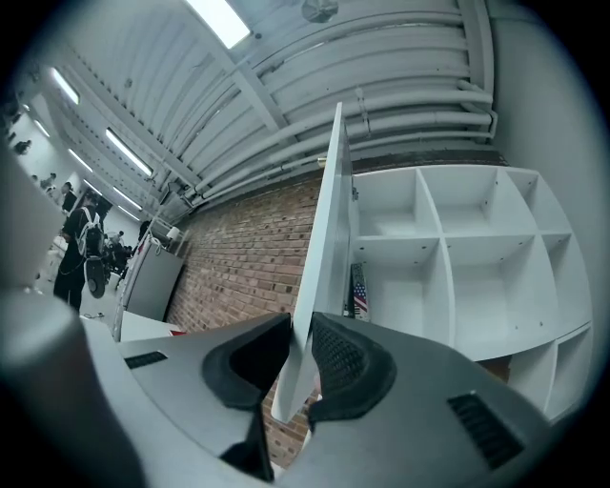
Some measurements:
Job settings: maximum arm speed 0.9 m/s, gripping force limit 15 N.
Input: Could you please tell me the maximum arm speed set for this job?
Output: 0.9 m/s
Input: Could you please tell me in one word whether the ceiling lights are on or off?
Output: On
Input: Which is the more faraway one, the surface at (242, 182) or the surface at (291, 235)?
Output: surface at (242, 182)
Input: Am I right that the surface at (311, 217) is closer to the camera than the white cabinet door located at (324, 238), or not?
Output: No.
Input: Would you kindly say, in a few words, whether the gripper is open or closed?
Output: Mostly closed, around something thin
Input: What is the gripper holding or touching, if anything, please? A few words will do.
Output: The edge of a white door
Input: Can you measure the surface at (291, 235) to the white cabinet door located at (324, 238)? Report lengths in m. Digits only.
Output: 0.89
